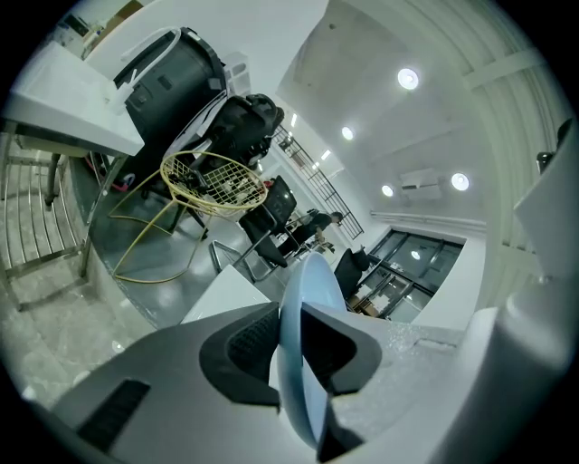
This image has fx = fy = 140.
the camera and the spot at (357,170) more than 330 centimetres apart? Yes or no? Yes
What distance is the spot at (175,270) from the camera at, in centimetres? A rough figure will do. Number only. 66
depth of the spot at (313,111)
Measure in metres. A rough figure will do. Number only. 4.56
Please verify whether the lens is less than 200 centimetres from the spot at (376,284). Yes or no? No
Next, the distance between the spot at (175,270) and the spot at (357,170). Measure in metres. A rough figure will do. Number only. 6.67
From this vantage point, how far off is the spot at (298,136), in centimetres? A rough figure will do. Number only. 520
